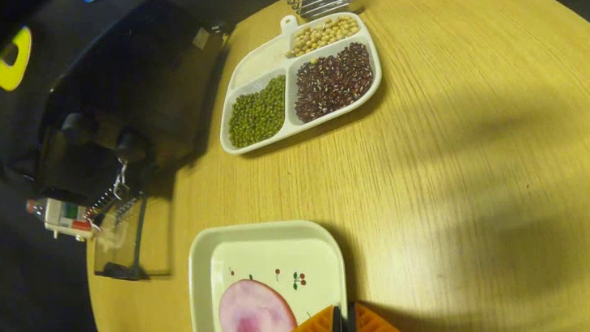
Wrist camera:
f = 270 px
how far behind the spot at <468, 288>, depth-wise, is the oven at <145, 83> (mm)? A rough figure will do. 128 mm
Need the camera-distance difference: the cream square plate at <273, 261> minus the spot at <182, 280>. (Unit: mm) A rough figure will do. -66 mm
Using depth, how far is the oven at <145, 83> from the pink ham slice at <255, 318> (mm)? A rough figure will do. 264 mm
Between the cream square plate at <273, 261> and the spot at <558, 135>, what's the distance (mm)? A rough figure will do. 209 mm
